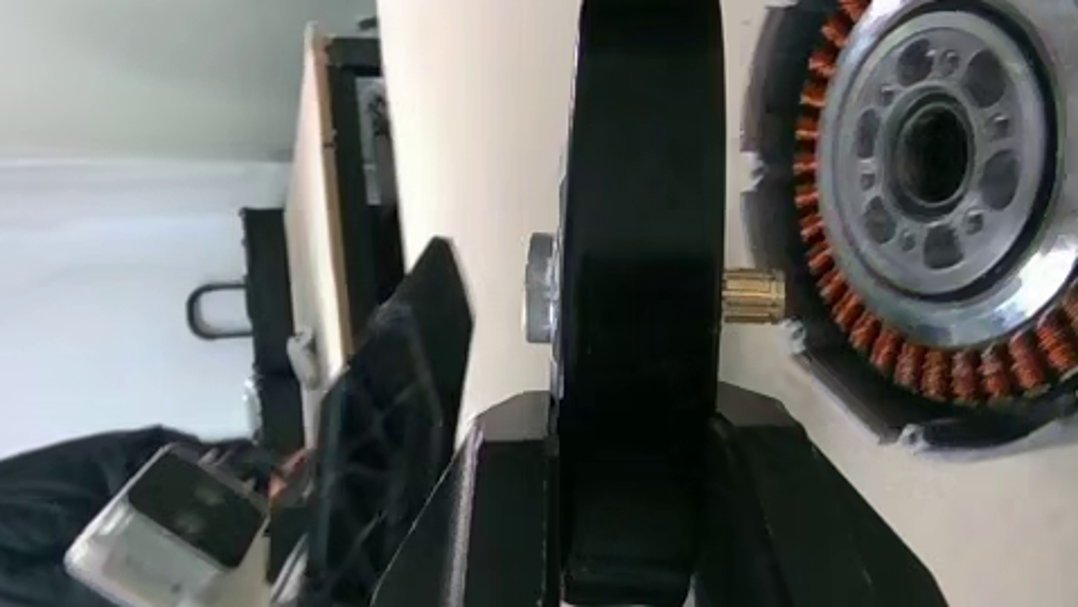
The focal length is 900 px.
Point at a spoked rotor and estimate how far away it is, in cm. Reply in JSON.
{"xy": [641, 285], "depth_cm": 8.2}
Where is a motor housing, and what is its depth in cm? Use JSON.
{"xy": [964, 150], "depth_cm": 14.2}
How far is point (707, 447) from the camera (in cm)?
8.3
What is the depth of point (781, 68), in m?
0.172
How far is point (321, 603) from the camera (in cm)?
21.9
